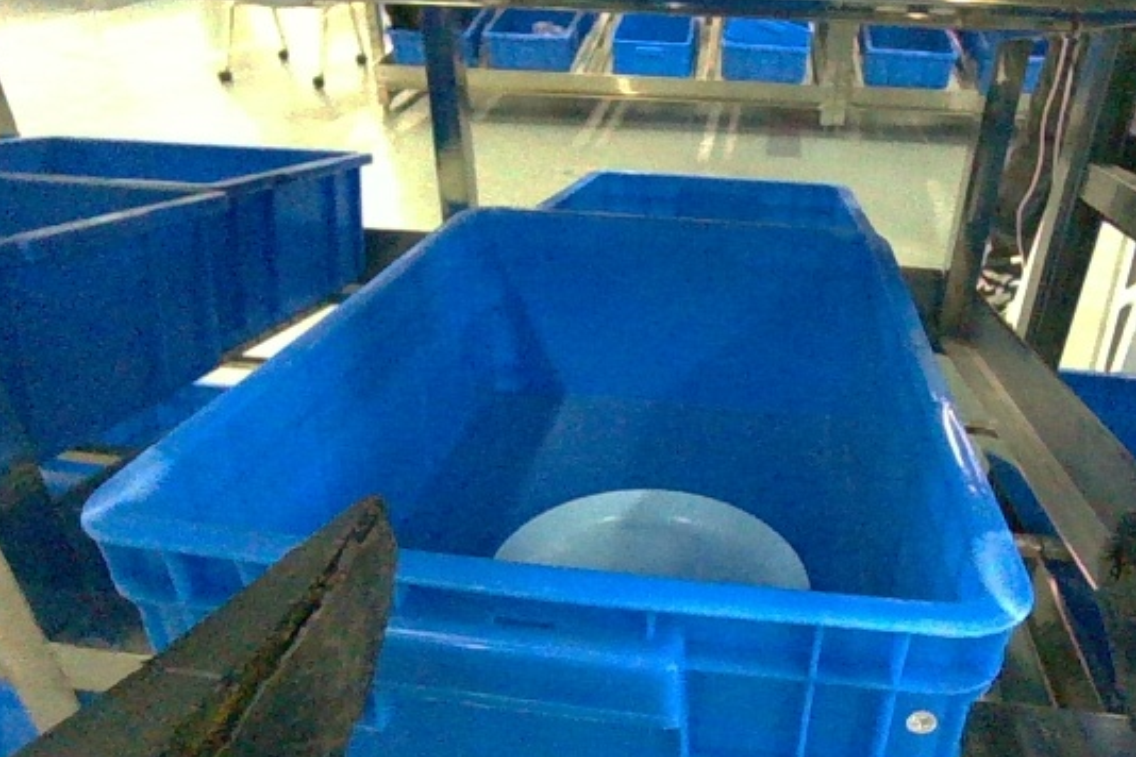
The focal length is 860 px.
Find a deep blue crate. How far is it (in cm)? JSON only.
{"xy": [869, 626], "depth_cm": 24.9}
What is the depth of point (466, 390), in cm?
65.8
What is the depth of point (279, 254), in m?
0.94
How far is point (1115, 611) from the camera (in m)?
0.10
